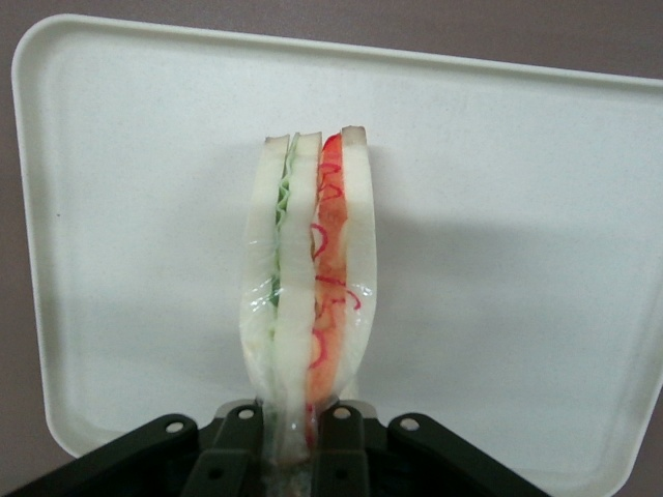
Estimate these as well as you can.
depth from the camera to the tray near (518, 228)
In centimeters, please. 22.9 cm.
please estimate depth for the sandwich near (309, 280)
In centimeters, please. 14.6 cm.
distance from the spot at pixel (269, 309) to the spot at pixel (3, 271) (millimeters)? 201 mm.
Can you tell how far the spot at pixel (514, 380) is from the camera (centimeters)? 25.4 cm.
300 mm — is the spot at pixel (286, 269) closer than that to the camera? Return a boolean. True
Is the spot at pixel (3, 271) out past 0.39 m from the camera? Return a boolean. False
